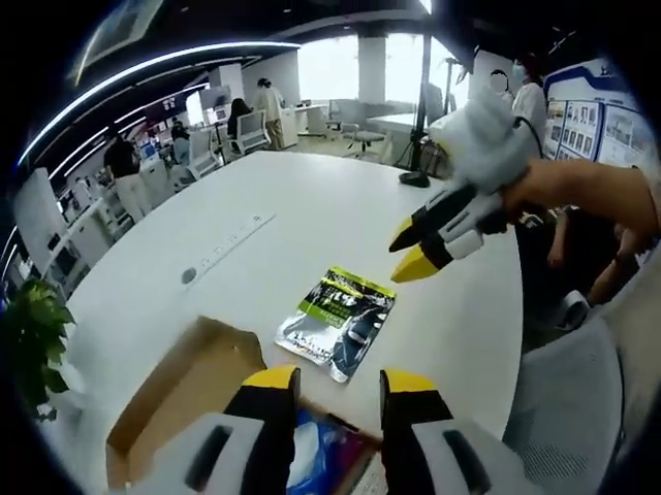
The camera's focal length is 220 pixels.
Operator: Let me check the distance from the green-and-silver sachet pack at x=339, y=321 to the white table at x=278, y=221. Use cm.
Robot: 29.4 cm
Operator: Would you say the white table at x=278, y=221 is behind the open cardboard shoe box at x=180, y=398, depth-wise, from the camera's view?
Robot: Yes
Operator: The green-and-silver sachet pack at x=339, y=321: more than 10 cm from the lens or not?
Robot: Yes
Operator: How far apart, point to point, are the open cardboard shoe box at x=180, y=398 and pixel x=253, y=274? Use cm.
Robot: 24.5 cm
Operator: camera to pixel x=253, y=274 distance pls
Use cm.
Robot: 36.6 cm
